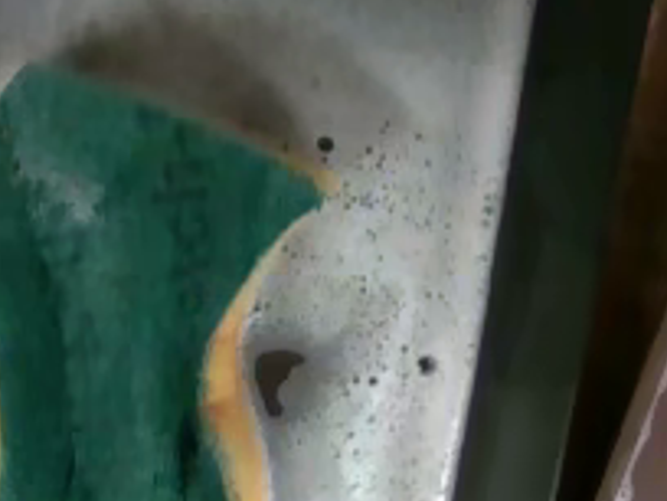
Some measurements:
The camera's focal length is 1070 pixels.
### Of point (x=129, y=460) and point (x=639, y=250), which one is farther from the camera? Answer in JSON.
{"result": "point (x=639, y=250)"}

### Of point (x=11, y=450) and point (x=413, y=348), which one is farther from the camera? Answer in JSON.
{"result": "point (x=413, y=348)"}

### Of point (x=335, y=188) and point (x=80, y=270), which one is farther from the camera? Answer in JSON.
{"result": "point (x=335, y=188)"}

